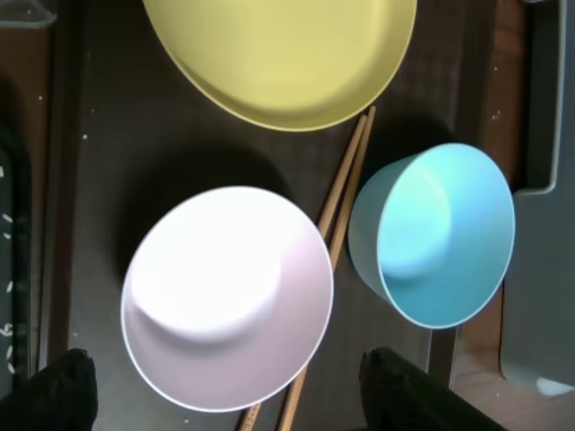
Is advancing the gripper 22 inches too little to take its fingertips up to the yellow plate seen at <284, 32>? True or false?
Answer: False
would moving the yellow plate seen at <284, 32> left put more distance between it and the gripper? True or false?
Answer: False
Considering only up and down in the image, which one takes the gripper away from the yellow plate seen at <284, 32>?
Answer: Down
